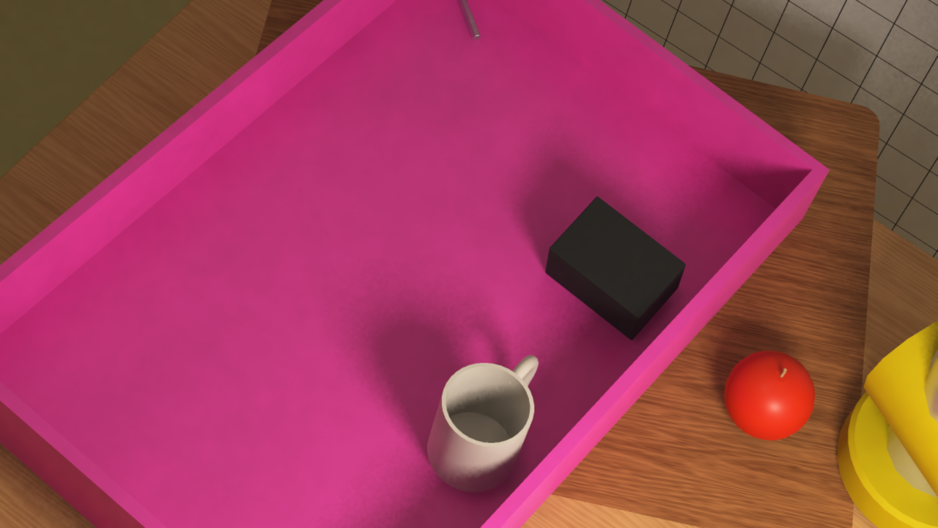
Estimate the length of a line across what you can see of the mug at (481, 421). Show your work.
Real span ≈ 10.0 cm
Opposite edges: (461, 490), (499, 365)
Span in pixels = √((499 - 461)² + (490 - 365)²) = 131 px
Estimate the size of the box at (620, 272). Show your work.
Real span ≈ 9.6 cm
Opposite edges: (566, 229), (662, 305)
Span in pixels = √((662 - 566)² + (305 - 229)²) = 122 px
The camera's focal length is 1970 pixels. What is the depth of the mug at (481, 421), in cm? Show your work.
Depth = focal length · real span / span in pixels = 1970 · 10.0 / 131 = 150.4 cm
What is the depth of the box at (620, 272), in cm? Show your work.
Depth = focal length · real span / span in pixels = 1970 · 9.6 / 122 = 155.0 cm
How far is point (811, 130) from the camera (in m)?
1.709
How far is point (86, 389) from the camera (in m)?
1.473
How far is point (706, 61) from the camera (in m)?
2.032
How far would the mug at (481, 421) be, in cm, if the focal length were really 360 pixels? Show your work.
Depth = focal length · real span / span in pixels = 360 · 10.0 / 131 = 27.5 cm
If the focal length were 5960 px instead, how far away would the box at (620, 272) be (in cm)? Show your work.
Depth = focal length · real span / span in pixels = 5960 · 9.6 / 122 = 469.0 cm
